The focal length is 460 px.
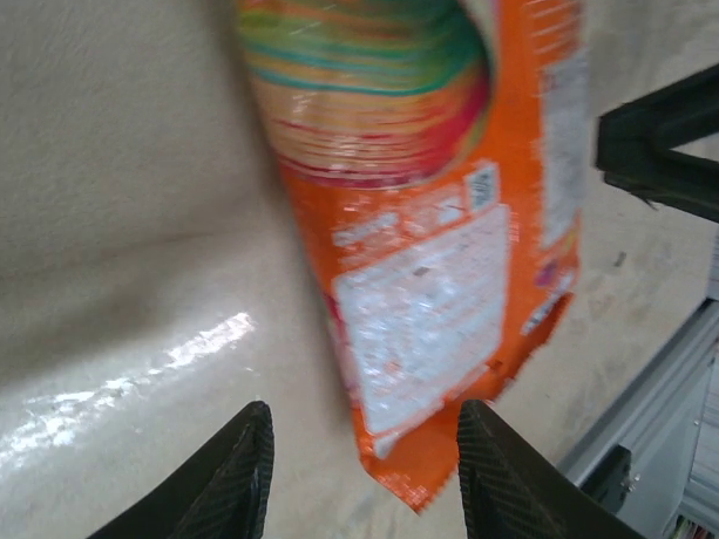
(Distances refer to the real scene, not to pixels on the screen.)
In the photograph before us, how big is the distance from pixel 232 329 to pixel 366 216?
0.157 ft

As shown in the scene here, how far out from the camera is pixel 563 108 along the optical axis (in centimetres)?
14.1

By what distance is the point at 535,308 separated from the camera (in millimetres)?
176

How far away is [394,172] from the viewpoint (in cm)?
10.7

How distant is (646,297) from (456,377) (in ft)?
0.745

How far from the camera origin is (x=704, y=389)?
495mm

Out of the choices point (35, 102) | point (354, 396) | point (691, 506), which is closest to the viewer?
point (35, 102)

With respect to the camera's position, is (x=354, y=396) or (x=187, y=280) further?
(x=354, y=396)

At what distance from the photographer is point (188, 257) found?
0.359ft

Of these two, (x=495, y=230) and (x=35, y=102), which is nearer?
(x=35, y=102)

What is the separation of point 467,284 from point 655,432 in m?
0.404

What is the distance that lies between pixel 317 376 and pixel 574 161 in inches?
4.42

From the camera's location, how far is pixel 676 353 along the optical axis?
41.9 cm

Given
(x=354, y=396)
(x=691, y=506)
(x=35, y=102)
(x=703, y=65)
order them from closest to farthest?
(x=35, y=102), (x=354, y=396), (x=703, y=65), (x=691, y=506)

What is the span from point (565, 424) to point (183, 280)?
26.4 centimetres

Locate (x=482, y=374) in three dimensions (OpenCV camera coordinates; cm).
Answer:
(4.5, 3.9, 16.9)

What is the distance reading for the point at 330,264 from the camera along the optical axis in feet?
0.366

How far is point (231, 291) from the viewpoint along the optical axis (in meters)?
0.119

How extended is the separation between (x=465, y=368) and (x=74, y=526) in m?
0.119

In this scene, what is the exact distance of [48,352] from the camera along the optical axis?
9.7 centimetres

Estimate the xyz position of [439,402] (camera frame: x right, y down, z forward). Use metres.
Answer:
(0.027, 0.045, 0.156)

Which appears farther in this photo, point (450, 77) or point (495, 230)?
point (495, 230)

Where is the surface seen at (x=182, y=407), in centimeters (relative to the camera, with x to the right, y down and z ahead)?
(-4.6, 3.6, 11.9)
